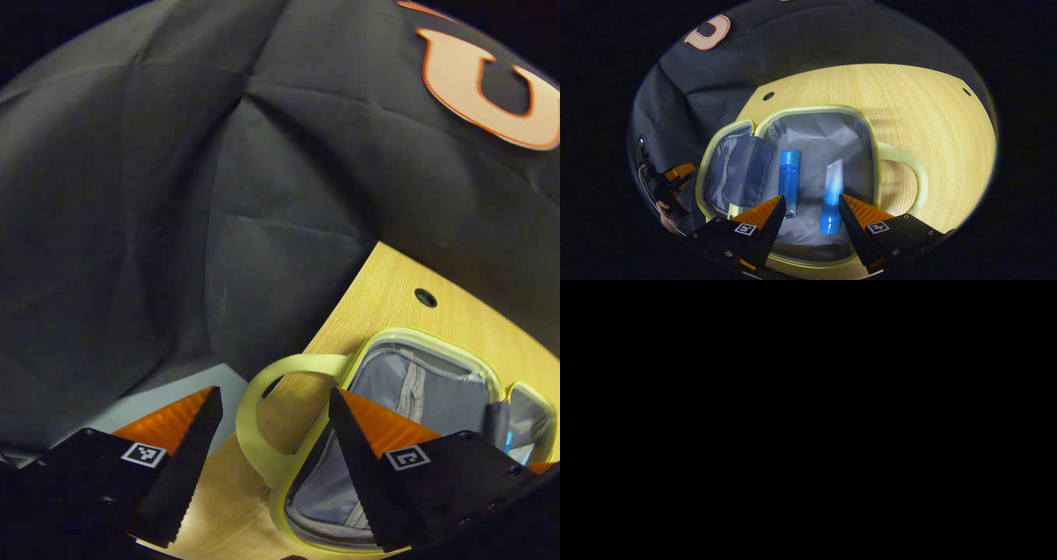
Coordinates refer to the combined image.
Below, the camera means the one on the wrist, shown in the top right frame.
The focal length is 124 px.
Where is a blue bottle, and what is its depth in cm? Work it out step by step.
Position in the image: (789, 180)
Edge pixels: (778, 183), (798, 184)
Apparent size = sqrt((798 - 778)^2 + (184 - 183)^2) = 20 px
Real size ≈ 3.6 cm
Distance from the camera = focal length * real size / apparent size = 124 * 3.6 / 20 = 22.3 cm
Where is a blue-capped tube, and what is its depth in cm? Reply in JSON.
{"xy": [832, 198], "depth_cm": 15.9}
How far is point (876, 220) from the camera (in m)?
0.073
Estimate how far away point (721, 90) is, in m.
0.456
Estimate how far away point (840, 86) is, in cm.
31.4
